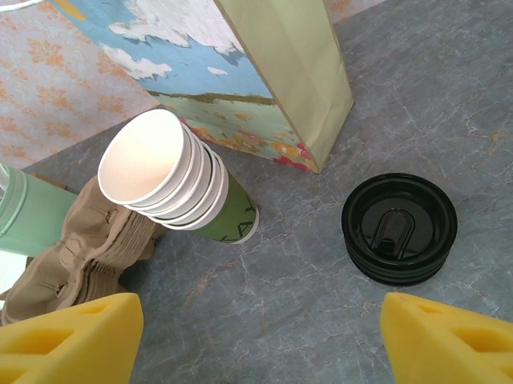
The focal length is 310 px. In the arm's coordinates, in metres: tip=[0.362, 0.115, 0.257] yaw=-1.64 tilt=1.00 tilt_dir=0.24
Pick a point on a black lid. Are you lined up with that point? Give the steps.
Black lid: at (399, 222)
Spot straight below the gripper: (374, 335)
Gap right in the picture ≈ 0.042 m
Gap up in the picture ≈ 0.089 m
Picture right, in the arm's axes = (cos(yaw), sin(yaw)) = (cos(-1.64), sin(-1.64)) = (-0.069, -0.998)
Picture up, in the arm's axes = (-sin(yaw), cos(yaw)) = (0.998, -0.069)
Move = gap right × picture right + gap up × picture up = 0.042 × (-0.069, -0.998) + 0.089 × (0.998, -0.069) = (0.086, -0.048) m
New position = tip + move = (0.362, 0.115) + (0.086, -0.048) = (0.448, 0.067) m
Distance to move = √(0.086² + (-0.048)²) = 0.098 m
Lined up (within 0.02 m)? 0.098 ≥ 0.02, so no
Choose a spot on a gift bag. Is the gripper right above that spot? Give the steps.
Gift bag: at (252, 71)
Spot straight below the gripper: (374, 335)
Gap right in the picture ≈ -0.034 m
Gap up in the picture ≈ 0.174 m
Picture right, in the arm's axes = (cos(yaw), sin(yaw)) = (cos(-1.64), sin(-1.64)) = (-0.069, -0.998)
Picture up, in the arm's axes = (-sin(yaw), cos(yaw)) = (0.998, -0.069)
Move = gap right × picture right + gap up × picture up = -0.034 × (-0.069, -0.998) + 0.174 × (0.998, -0.069) = (0.176, 0.022) m
New position = tip + move = (0.362, 0.115) + (0.176, 0.022) = (0.538, 0.137) m
Distance to move = √(0.176² + 0.022²) = 0.177 m
Lined up (within 0.02 m)? 0.177 ≥ 0.02, so no
